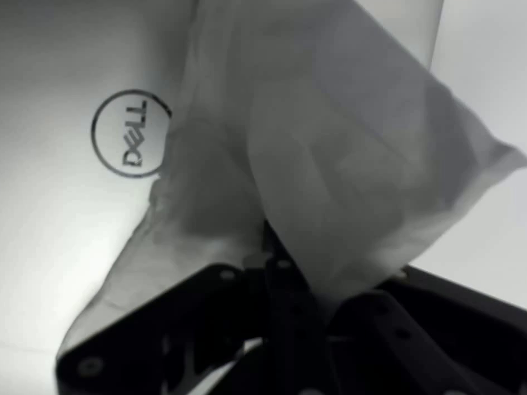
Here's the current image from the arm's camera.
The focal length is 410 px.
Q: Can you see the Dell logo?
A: yes
